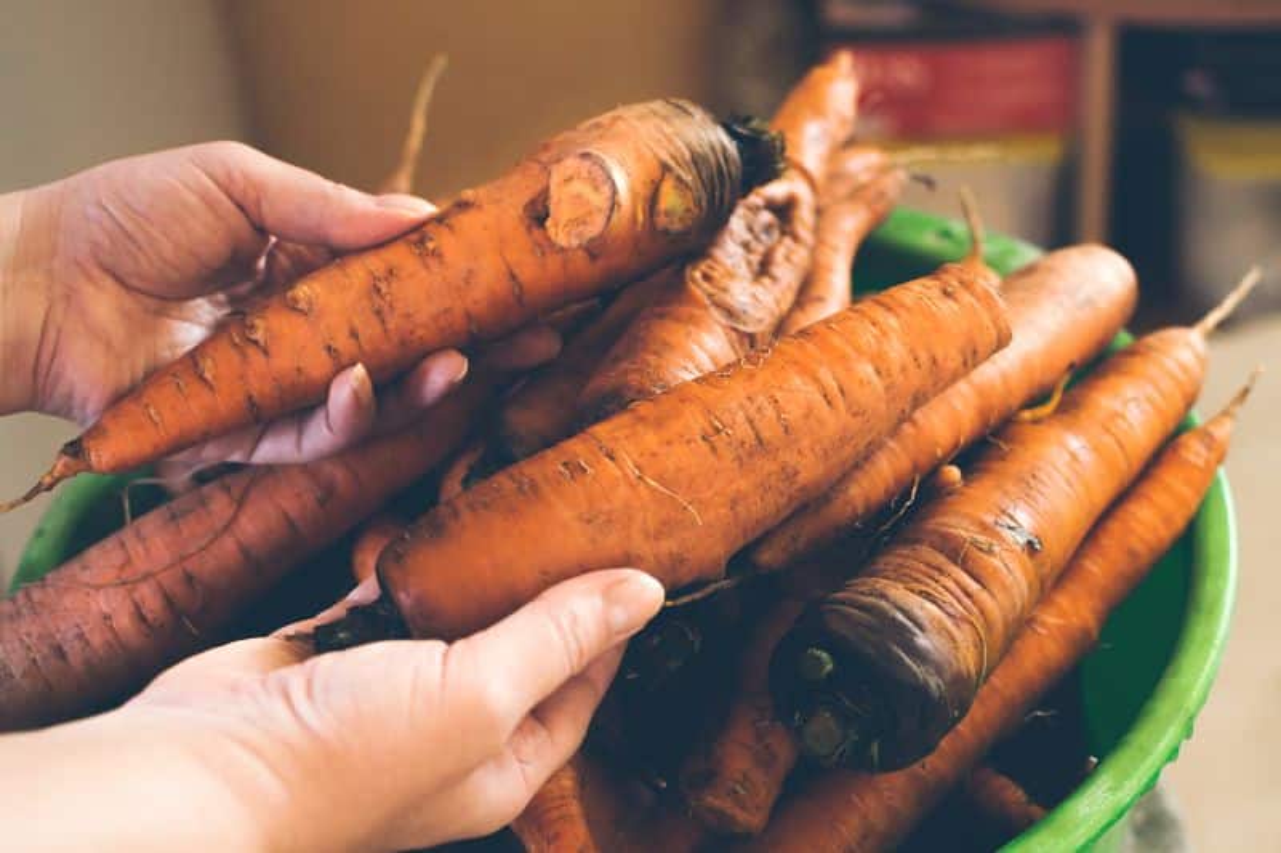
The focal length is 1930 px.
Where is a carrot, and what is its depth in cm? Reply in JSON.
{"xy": [449, 279], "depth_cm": 52.7}
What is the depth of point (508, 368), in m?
0.558
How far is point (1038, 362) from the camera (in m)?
0.574
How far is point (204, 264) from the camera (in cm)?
56.2
